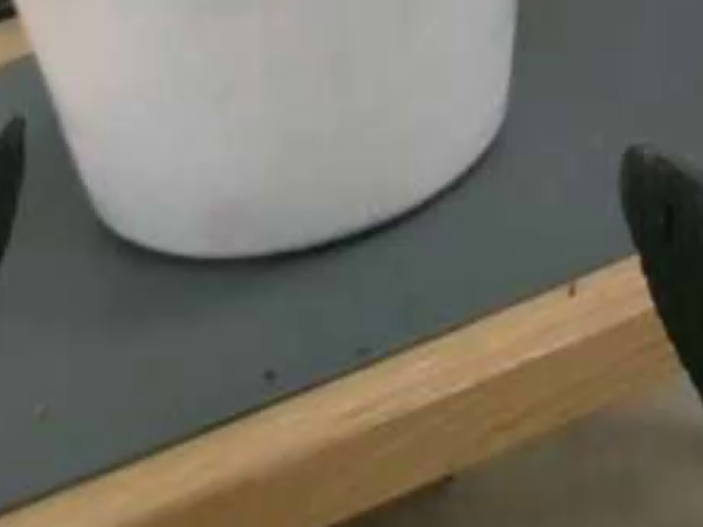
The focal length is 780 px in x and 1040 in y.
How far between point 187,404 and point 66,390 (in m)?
0.045

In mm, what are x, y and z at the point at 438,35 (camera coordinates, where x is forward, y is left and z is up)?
(261, -29, 58)

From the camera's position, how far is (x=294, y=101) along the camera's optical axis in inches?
9.75

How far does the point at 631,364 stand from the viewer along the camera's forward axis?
0.247m

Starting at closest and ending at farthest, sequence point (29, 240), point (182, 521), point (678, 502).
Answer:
point (182, 521), point (29, 240), point (678, 502)

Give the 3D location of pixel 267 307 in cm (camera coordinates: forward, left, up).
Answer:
(26.4, 2.9, -1.1)

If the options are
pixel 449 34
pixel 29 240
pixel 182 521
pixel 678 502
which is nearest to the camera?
pixel 182 521

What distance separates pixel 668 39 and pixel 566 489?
38.13 inches

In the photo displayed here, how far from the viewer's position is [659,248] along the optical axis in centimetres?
12.2

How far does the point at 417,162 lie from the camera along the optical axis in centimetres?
27.8

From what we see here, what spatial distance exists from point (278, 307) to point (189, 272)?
0.043m

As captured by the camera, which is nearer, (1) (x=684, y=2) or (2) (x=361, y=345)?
(2) (x=361, y=345)

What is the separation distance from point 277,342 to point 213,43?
0.074 m

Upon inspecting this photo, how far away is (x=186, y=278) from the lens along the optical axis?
0.282 m

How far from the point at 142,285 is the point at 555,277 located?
145mm

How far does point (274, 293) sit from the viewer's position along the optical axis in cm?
26.8

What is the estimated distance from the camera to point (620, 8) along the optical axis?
40.4 cm

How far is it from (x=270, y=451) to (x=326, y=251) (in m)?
0.078

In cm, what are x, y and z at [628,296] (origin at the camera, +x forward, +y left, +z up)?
(24.6, -8.3, -0.7)

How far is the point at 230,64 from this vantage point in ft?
0.783

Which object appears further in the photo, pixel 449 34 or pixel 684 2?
pixel 684 2

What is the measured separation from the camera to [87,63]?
25.4 centimetres
